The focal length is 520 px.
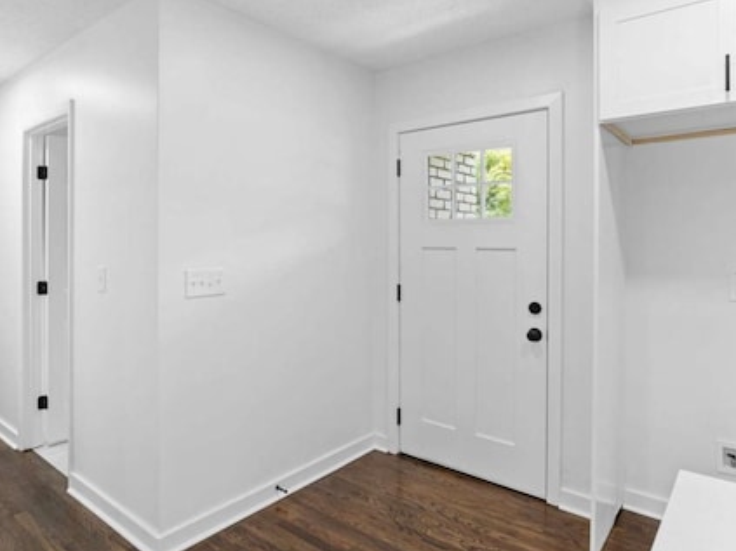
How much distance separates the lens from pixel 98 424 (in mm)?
2651

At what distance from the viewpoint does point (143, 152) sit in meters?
2.26

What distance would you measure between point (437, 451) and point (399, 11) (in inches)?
99.0

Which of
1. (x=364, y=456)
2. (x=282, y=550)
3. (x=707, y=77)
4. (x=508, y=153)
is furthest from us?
(x=364, y=456)

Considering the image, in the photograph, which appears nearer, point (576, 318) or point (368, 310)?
point (576, 318)

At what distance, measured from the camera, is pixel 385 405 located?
353 cm

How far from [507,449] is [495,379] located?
1.25ft

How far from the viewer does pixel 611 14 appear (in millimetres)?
2175

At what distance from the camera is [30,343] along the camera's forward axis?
10.6ft

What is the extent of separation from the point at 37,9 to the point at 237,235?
4.86 feet

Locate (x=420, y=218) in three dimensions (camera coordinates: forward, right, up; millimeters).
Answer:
(3267, 318, 364)

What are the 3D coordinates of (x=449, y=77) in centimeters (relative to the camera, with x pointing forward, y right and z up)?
(310, 48, 119)

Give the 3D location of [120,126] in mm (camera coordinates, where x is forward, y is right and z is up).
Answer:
(2387, -1181, 716)

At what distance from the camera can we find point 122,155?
238cm

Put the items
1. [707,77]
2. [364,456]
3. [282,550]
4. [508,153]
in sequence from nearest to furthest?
[707,77]
[282,550]
[508,153]
[364,456]

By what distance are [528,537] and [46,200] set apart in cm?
335

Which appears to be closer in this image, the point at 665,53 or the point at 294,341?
the point at 665,53

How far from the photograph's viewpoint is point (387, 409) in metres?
3.52

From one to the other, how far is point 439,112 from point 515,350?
146 cm

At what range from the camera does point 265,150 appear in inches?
107

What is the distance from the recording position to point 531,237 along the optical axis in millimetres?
2865

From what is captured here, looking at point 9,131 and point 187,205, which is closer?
point 187,205

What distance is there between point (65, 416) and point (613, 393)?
336 centimetres
